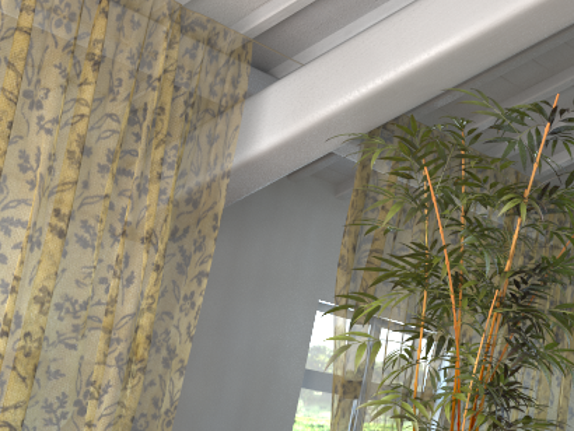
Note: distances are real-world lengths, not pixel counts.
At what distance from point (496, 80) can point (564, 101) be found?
55 centimetres

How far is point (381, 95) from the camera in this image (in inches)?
211

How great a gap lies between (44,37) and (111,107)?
0.78 m

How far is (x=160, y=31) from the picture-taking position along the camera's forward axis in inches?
409

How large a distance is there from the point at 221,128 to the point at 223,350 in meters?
3.54

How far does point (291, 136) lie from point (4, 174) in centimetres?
520

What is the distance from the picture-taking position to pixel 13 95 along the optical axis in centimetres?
1707

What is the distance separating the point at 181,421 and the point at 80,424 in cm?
315

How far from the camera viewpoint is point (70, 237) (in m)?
9.45

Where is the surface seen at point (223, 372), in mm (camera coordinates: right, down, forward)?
(-338, 853, 6845)

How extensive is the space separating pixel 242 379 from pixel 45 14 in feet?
15.0

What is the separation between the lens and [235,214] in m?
6.84

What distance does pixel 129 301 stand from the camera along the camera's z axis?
960cm

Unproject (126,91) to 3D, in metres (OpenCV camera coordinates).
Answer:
(-1.29, -1.01, 10.36)

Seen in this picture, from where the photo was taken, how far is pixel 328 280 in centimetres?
742

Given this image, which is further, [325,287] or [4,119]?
[4,119]

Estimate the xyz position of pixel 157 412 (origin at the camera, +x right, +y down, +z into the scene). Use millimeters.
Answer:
(-967, 1491, 9643)

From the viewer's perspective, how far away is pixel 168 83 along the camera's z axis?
16667 millimetres

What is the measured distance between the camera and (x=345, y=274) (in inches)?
509
